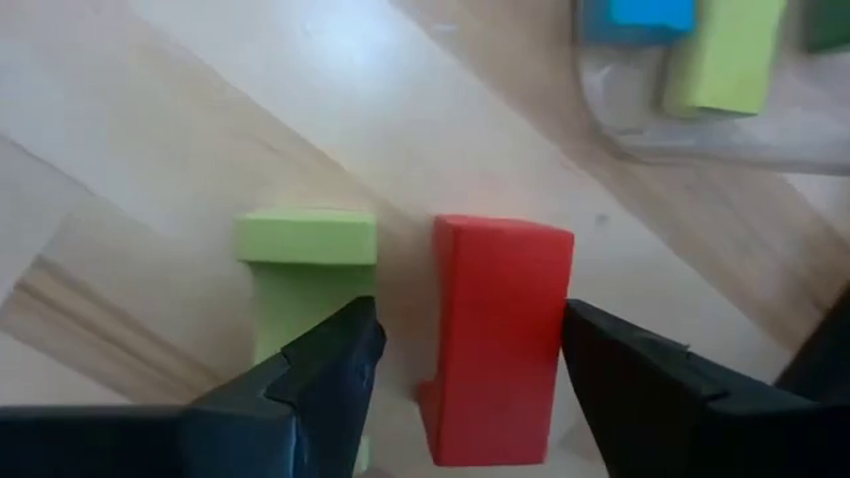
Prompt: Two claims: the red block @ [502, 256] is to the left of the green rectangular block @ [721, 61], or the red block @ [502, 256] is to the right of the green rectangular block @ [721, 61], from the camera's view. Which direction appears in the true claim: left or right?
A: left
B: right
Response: A

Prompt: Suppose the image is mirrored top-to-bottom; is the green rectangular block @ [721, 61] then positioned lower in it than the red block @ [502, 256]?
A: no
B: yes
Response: B

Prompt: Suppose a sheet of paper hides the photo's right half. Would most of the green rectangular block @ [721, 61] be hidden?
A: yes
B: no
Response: A

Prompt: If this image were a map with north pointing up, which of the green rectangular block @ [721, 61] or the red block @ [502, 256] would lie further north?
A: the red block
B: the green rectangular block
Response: B

